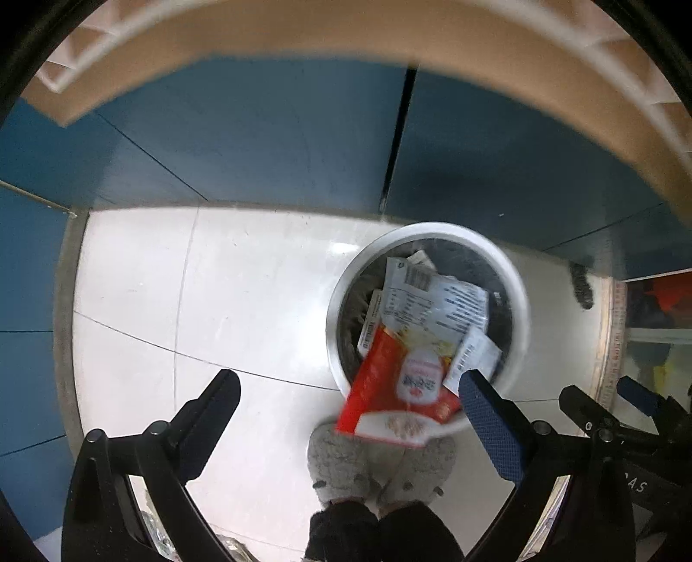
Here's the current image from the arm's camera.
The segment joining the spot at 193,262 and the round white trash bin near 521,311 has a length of 26.4 inches.
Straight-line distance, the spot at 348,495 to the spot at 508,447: 20.5 inches.
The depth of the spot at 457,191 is 13.0 inches.
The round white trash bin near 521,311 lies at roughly 11.0 inches from the camera.
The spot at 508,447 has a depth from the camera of 2.7 inches.
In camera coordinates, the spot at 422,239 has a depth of 13.0 inches.
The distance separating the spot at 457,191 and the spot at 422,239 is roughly 3.6 inches.
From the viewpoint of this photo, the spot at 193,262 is 22.6 inches away.
